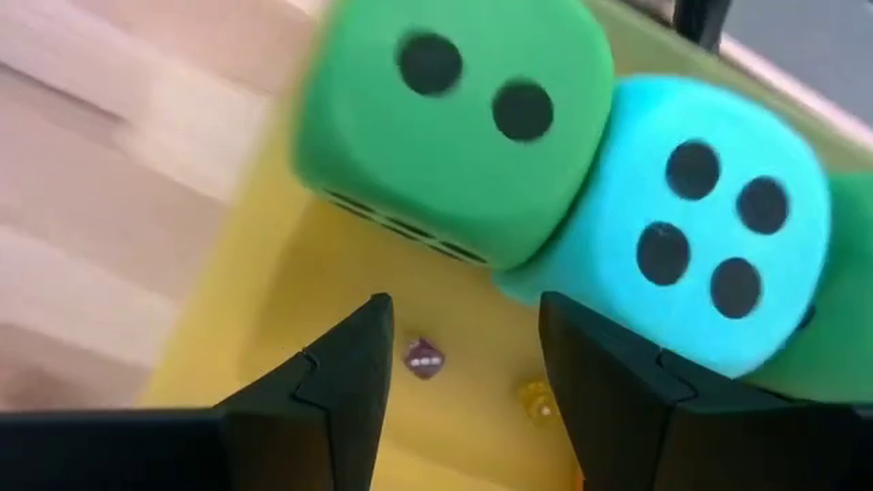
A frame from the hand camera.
Question: If pixels are streamed from the bottom row upward, does the tiny purple die @ <423, 360> arrive after the green die @ <456, 101>?
(A) no
(B) yes
Answer: (A) no

Question: Which would a tape measure from the camera show a bigger reading for, the tiny purple die @ <423, 360> or the green die @ <456, 101>?
(A) the tiny purple die
(B) the green die
Answer: (A) the tiny purple die

Question: If you set aside whichever of the green die @ <456, 101> and the tiny purple die @ <423, 360> is farther from the camera, is the green die @ <456, 101> what remains?
(A) yes
(B) no
Answer: (A) yes

